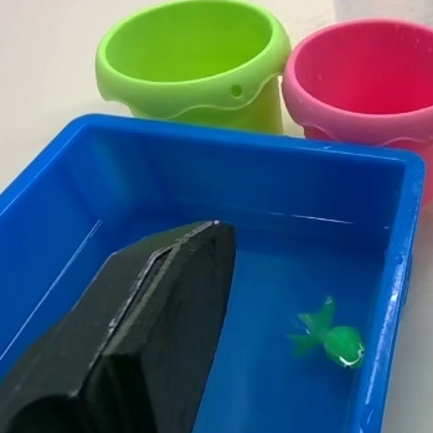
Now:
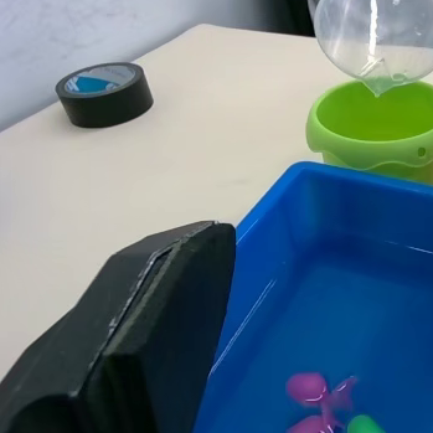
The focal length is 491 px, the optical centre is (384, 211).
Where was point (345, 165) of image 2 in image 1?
[143, 115]
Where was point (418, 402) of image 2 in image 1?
[248, 391]
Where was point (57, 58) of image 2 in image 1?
out of view
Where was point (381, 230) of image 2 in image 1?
[200, 189]
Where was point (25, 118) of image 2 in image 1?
out of view
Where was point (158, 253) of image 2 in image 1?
on the gripper
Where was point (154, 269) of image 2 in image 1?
on the gripper
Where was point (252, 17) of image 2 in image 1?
out of view
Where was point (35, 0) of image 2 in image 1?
out of view
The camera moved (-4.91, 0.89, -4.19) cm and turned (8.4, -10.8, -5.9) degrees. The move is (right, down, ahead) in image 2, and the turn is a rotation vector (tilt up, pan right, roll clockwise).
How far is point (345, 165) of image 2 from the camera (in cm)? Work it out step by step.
In image 1: (143, 115)
Lens distortion: small
Corrected for the turn = (143, 115) rotated by (-8.4, 10.8, 5.9) degrees = (259, 175)
Shift in x = 259 − 345 = -86 px
Pixels from centre = 259 − 384 = -125 px
Depth = (focal length × move right − pixels from centre × move ahead) ÷ shift = (491 × (-4.91) − (-125) × (-4.19)) ÷ (-86) = (-2410.81 − 523.75) ÷ (-86) = -2934.56 ÷ (-86) = 34.1 cm
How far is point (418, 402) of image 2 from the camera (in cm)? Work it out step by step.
In image 1: (248, 391)
Lens distortion: small
Corrected for the turn = (248, 391) rotated by (-8.4, 10.8, 5.9) degrees = (317, 458)
Shift in x = 317 − 418 = -101 px
Pixels from centre = 317 − 384 = -67 px
Depth = (focal length × move right − pixels from centre × move ahead) ÷ shift = (491 × (-4.91) − (-67) × (-4.19)) ÷ (-101) = (-2410.81 − 280.73) ÷ (-101) = -2691.54 ÷ (-101) = 26.6 cm
